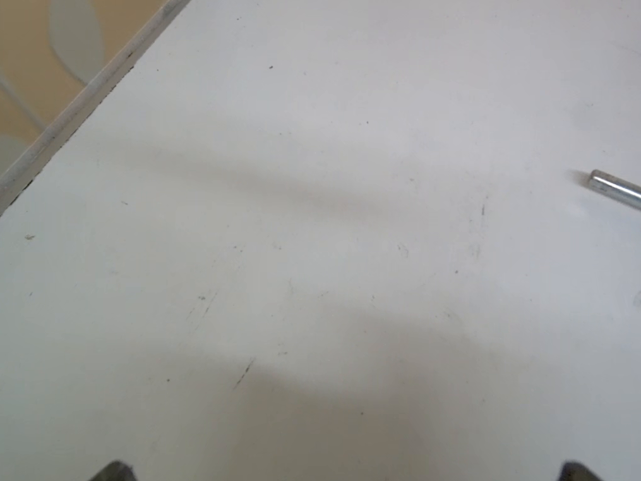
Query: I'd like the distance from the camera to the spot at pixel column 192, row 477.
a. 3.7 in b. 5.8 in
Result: b
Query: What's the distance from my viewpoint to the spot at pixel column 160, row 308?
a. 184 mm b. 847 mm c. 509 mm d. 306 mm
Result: a
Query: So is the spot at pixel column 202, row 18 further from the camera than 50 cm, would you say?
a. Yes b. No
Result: b
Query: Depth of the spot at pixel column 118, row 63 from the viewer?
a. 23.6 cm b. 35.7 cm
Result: b
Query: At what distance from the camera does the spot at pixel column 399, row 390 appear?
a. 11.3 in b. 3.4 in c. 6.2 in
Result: c
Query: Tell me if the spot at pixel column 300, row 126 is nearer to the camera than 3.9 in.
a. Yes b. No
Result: b
